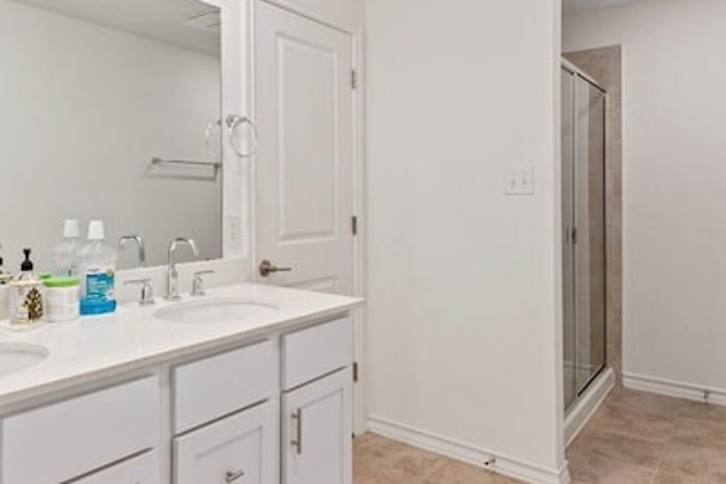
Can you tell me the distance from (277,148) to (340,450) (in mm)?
1165

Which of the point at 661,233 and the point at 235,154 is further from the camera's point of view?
the point at 661,233

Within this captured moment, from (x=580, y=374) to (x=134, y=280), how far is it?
2.42 m

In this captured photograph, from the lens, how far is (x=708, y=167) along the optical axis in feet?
11.5

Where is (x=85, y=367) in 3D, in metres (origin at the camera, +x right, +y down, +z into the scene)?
(-0.53, 0.24, 1.09)

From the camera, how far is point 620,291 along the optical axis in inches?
150

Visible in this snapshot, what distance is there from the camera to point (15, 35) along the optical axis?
1.47m

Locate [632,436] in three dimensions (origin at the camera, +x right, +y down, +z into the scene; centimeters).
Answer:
(127, 92, 310)

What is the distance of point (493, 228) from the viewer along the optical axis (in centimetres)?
259

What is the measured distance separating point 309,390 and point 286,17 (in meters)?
1.51

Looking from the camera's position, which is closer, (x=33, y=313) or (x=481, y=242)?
(x=33, y=313)

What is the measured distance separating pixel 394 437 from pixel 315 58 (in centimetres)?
180

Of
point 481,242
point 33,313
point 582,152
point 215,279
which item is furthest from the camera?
point 582,152

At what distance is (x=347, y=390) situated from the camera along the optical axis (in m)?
1.85

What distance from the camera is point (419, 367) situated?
283 cm

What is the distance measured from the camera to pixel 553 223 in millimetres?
2451

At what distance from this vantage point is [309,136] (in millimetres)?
2523

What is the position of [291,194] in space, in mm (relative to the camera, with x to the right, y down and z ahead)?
(-302, -202, 2438)

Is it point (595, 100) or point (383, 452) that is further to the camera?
point (595, 100)

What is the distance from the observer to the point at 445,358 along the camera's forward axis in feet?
9.06

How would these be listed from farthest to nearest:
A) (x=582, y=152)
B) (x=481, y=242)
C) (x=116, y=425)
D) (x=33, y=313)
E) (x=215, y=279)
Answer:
(x=582, y=152) → (x=481, y=242) → (x=215, y=279) → (x=33, y=313) → (x=116, y=425)

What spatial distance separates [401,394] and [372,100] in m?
1.41

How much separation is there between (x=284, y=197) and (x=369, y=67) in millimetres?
888
